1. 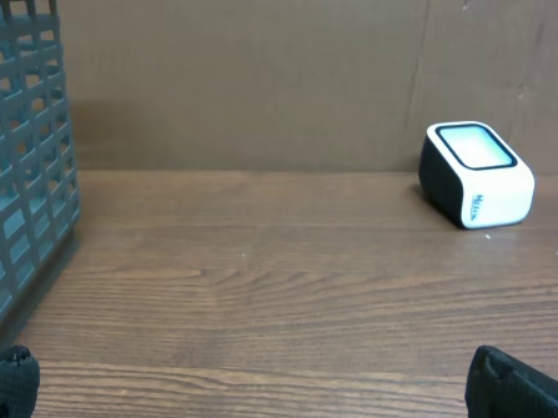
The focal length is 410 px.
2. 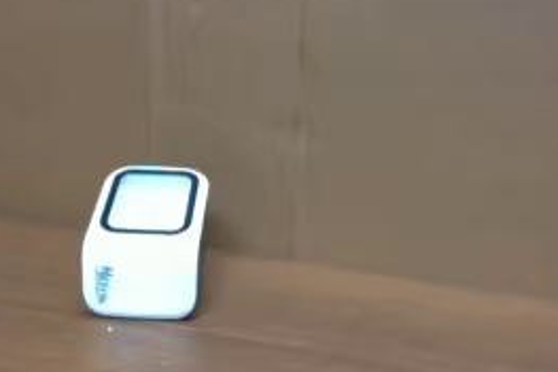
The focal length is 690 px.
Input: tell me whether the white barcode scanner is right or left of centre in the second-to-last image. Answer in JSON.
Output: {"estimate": "right"}
